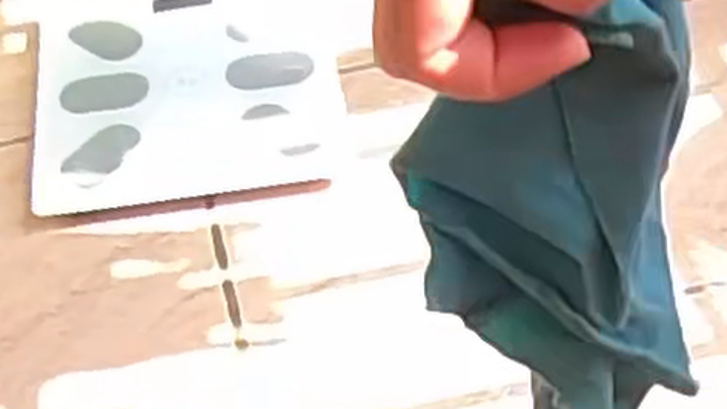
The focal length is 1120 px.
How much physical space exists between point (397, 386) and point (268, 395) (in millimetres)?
91

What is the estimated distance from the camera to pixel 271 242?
34.08 inches

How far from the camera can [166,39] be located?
3.260 feet

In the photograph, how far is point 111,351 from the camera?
31.74 inches

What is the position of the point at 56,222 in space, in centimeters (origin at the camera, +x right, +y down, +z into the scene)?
(-24.3, 1.4, 87.7)

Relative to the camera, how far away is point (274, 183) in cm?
88.9

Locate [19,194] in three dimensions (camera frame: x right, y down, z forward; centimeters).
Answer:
(-27.8, -0.8, 89.6)

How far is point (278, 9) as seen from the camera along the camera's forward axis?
1.020m

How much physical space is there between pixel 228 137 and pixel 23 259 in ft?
0.620

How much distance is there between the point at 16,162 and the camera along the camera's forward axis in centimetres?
93.1

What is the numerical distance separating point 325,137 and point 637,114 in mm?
628

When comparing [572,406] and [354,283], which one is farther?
[354,283]

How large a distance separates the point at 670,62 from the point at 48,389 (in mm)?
606

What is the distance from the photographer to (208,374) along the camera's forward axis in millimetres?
791

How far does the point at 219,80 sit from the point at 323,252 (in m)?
0.202

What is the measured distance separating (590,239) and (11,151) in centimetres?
73.7

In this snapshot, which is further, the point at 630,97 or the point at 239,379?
the point at 239,379

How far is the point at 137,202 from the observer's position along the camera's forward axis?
2.901 feet

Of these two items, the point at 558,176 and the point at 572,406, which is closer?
the point at 558,176

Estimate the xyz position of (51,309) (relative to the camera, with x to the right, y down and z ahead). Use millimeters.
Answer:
(-236, 79, 835)

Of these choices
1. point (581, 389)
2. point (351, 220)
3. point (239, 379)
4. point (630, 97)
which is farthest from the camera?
point (351, 220)

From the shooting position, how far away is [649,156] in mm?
294

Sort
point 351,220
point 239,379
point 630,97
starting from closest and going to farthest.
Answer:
point 630,97, point 239,379, point 351,220
